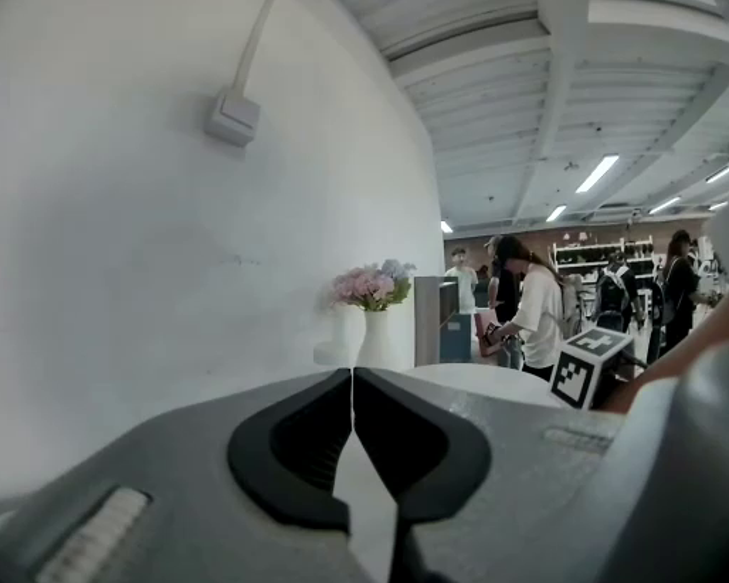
Where along the depth axis is the spot at [438, 87], counting from the camera? 129.2 cm.
I need to know which is nearer the camera, the spot at [434, 136] or the spot at [419, 273]. The spot at [419, 273].
For this image, determine the depth of the spot at [308, 287]. 50.3 cm.
For this image, is the spot at [402, 111] less than 190 cm away from the camera? Answer yes or no. Yes.
How far from the spot at [203, 254] is the spot at [308, 287]? 24.9 cm.
i need the depth for the spot at [385, 212] 87.0 cm.
How far is the spot at [203, 254] from me, looking through this camera? 29.2 cm.
Estimate, in the real 3D scene, the distance from the spot at [434, 136] to the spot at [385, 212]. 191.7 cm.
